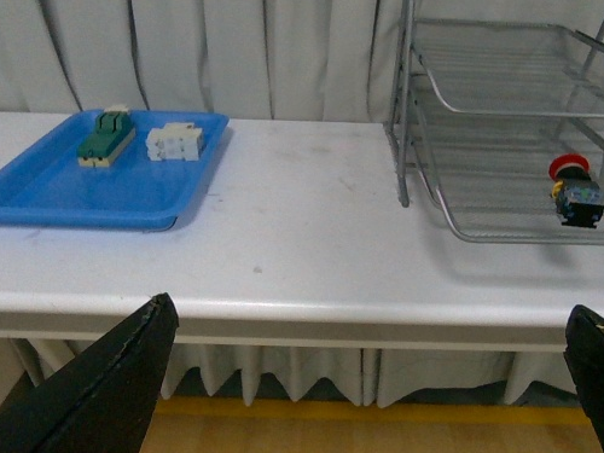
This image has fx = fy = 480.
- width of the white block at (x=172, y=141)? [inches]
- 3.1 inches
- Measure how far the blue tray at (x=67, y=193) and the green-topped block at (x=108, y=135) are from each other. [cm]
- 12.1 centimetres
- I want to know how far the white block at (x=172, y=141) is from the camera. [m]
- 0.697 metres
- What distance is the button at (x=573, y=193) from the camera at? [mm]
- 439 millimetres
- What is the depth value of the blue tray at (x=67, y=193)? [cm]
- 62.6 centimetres
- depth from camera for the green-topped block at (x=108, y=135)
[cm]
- 70.9 centimetres
